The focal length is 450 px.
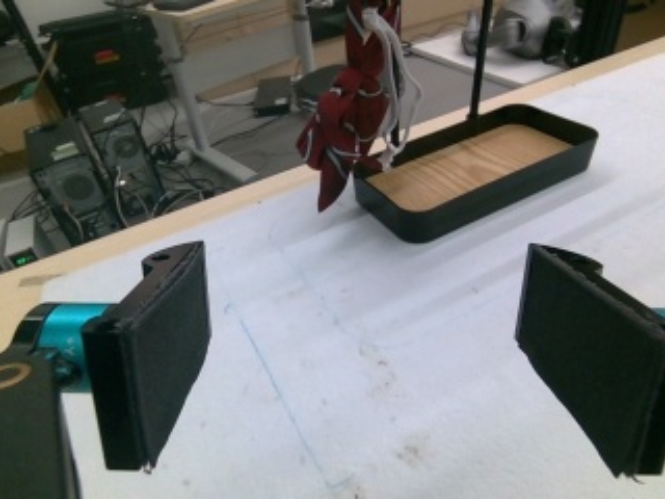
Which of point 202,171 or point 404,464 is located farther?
point 202,171

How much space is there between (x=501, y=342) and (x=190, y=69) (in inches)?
68.21

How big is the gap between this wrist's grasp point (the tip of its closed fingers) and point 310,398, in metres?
0.161

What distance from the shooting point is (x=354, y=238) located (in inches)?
14.20

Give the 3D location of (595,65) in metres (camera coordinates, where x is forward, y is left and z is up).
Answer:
(0.625, -0.361, 0.253)

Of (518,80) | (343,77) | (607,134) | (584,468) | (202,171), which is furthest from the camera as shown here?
(518,80)

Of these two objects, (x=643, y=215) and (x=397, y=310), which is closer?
(x=397, y=310)

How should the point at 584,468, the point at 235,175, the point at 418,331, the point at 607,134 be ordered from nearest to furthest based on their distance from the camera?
the point at 584,468, the point at 418,331, the point at 607,134, the point at 235,175

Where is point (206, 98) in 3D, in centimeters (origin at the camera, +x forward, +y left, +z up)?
(243.5, 68.6, 82.1)

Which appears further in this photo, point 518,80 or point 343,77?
point 518,80

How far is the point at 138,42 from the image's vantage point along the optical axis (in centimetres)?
231.4

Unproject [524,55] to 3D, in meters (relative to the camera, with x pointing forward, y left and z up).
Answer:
(2.222, -0.940, 0.952)

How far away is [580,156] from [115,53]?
2527 millimetres

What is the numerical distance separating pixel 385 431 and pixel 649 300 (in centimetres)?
18.4

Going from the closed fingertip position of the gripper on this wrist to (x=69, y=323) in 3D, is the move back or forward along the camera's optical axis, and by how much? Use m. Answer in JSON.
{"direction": "back", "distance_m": 0.039}

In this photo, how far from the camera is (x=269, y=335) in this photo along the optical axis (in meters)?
0.292

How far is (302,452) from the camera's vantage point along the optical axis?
0.230 m

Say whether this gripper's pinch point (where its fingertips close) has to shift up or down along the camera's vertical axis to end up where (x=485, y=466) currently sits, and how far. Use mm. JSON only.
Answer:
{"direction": "down", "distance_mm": 95}

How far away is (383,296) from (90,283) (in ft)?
0.763

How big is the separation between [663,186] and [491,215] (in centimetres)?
14.2

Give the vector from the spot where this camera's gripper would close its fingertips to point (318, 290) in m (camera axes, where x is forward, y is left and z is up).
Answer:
(0.206, 0.016, -0.021)

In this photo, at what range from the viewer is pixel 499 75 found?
2.127m

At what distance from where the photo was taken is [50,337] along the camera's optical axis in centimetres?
7.4

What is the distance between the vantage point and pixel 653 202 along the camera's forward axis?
35.2 cm

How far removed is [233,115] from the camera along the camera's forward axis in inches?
88.76

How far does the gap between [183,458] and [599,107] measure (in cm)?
51.4

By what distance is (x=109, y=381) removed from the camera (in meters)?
0.068
